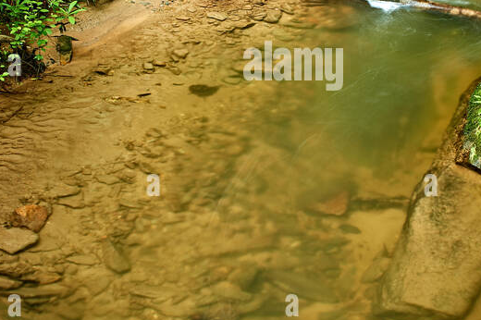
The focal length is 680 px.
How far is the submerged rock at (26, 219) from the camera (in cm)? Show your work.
Opposite edges: (9, 218), (48, 218)
Actual span: about 29.5 cm
Span in pixels = 48 - 9 = 39 px
Distance from the camera = focal length * actual span / span in pixels = 680 * 29.5 / 39 = 514.4 cm
